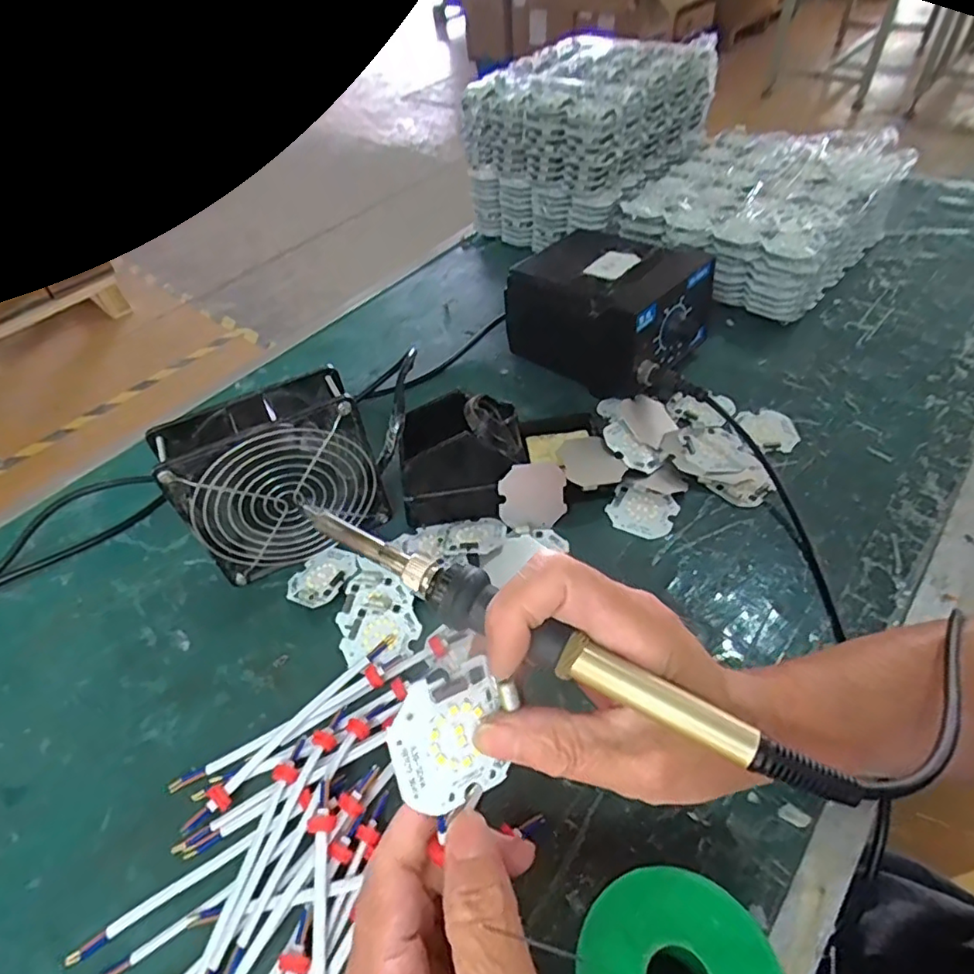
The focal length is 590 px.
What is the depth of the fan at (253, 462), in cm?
38.8
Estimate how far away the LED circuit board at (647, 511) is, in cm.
42.2
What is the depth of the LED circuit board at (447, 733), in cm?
20.0
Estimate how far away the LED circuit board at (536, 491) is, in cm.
41.4
